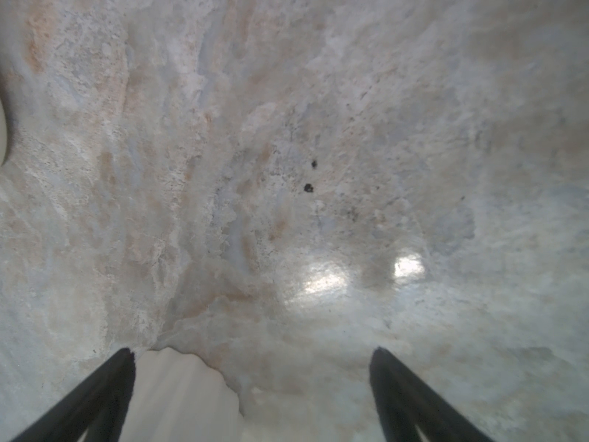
point <95, 102> distance to camera ... 11.5 cm
point <399, 421> z distance from camera ... 8.7 cm
spatial distance point <95, 102> to point <402, 342> ... 19.9 cm
